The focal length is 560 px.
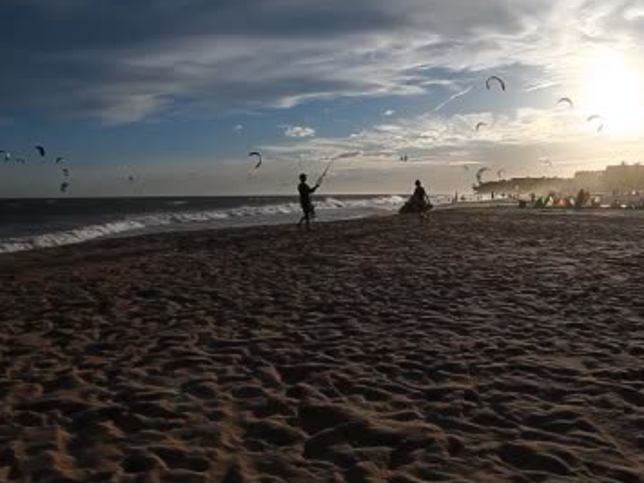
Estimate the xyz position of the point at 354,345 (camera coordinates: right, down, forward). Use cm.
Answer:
(44, 133, 715)

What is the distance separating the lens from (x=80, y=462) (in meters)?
4.47

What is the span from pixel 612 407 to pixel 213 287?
8.54m

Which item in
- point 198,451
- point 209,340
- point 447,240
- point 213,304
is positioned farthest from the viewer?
point 447,240

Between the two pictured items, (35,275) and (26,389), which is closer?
(26,389)

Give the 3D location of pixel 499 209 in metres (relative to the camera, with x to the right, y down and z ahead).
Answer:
(14.60, -2.59, 44.42)

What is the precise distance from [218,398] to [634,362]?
453 cm

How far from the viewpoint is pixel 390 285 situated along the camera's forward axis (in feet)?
36.9

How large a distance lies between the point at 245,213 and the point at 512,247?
50.4m

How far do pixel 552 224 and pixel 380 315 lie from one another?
19.6 metres

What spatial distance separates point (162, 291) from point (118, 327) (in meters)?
2.97

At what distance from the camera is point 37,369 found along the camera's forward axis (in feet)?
22.4

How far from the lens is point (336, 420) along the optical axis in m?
4.97

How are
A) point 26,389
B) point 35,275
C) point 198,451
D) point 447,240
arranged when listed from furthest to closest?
point 447,240 → point 35,275 → point 26,389 → point 198,451

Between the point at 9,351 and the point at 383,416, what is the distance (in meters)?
5.25

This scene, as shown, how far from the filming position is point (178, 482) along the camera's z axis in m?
4.06

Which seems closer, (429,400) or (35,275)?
(429,400)

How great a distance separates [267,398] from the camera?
554cm

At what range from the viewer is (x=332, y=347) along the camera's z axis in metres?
7.13

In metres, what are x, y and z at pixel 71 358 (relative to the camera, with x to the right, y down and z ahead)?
(-2.99, 1.42, 7.23)

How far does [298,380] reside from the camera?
19.7 ft

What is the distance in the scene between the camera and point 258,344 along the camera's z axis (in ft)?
24.5

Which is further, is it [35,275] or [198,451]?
[35,275]
